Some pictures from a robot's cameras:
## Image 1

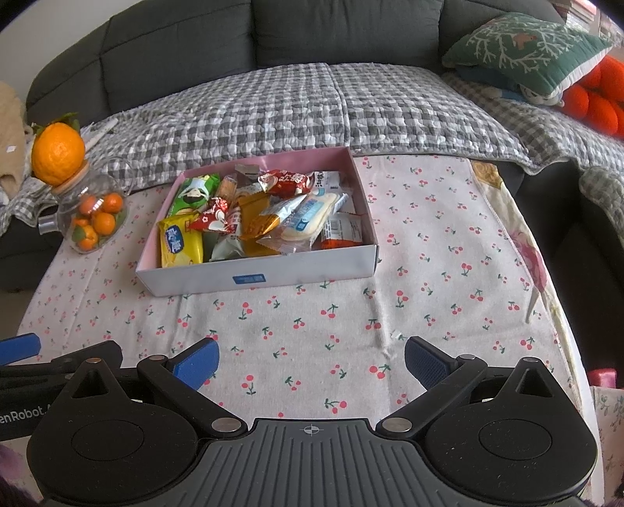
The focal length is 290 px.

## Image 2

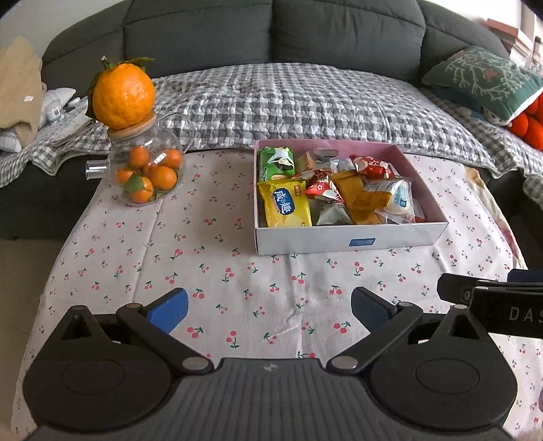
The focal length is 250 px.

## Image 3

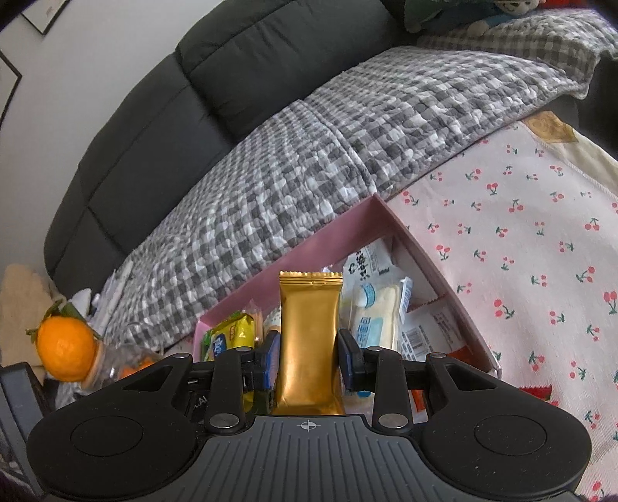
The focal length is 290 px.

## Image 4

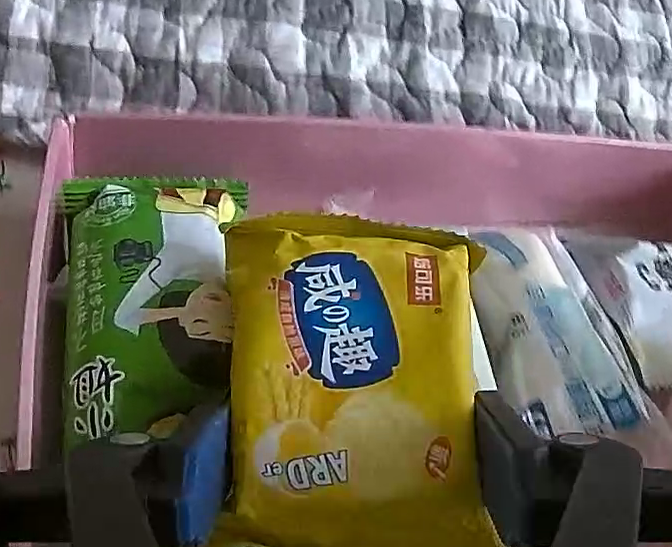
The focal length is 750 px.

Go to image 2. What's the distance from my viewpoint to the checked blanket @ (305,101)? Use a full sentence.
Looking through the camera, the checked blanket @ (305,101) is about 17.1 inches away.
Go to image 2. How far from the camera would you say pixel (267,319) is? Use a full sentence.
Pixel (267,319) lies at roughly 9.5 inches from the camera.
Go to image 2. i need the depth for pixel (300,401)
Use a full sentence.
The z-distance from the camera to pixel (300,401) is 1.8 inches.
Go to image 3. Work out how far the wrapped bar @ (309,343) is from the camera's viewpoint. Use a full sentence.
The distance from the camera to the wrapped bar @ (309,343) is 4.9 inches.
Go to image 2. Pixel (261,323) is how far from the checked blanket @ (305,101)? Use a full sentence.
From the checked blanket @ (305,101) to pixel (261,323) it is 15.6 inches.
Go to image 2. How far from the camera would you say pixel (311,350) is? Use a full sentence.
Pixel (311,350) is at a depth of 8.5 inches.
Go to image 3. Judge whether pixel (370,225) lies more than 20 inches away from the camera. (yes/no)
No.
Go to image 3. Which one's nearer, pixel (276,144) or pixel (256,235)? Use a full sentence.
Checking pixel (276,144) against pixel (256,235), the one with less depth is pixel (256,235).
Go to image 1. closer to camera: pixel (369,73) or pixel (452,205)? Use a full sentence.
Between pixel (369,73) and pixel (452,205), the one that comes first in depth is pixel (452,205).
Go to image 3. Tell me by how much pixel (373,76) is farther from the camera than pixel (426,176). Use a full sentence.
The difference in camera distance, pixel (373,76) minus pixel (426,176), is 7.3 inches.
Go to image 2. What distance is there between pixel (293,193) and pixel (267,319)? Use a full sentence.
The distance of pixel (293,193) from pixel (267,319) is about 5.7 inches.
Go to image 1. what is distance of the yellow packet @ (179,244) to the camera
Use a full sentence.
The depth of the yellow packet @ (179,244) is 11.5 inches.
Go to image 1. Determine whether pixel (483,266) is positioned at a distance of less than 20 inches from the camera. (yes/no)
Yes.
